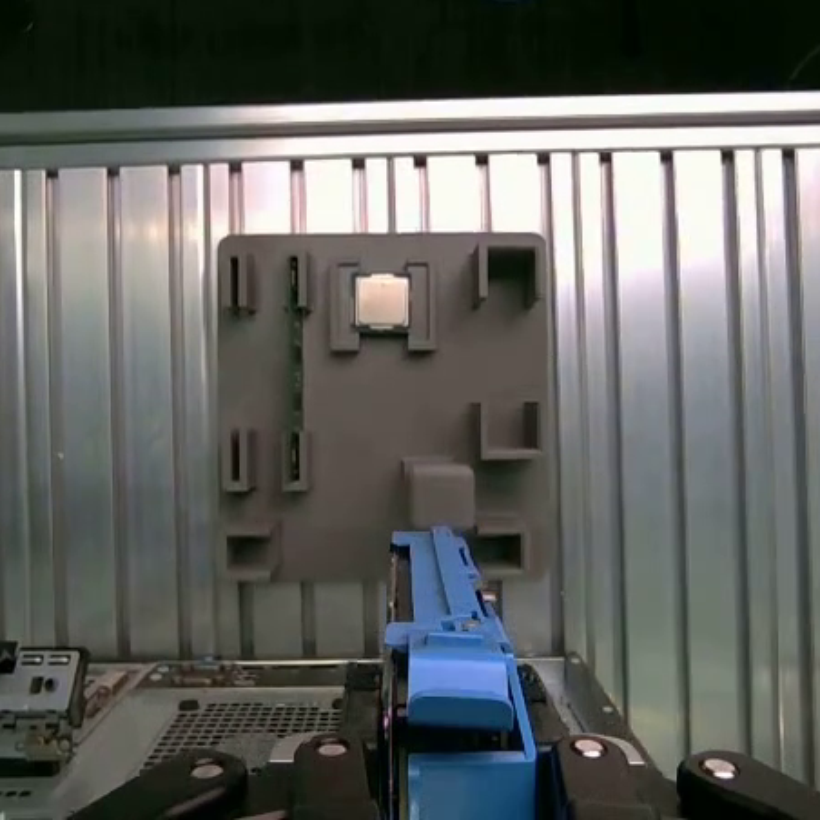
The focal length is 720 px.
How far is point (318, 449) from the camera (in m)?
0.45
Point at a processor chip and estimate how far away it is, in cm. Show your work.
Pixel: (380, 300)
Endpoints: (381, 274), (381, 331)
Apparent size = 331 − 274 = 57 px
Physical size ≈ 3.4 cm
Depth = focal length × physical size / apparent size = 720 × 3.4 / 57 = 42.9 cm
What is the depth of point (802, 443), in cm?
45.8
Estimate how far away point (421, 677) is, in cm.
12.7
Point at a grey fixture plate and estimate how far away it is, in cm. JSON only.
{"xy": [385, 405], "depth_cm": 44.8}
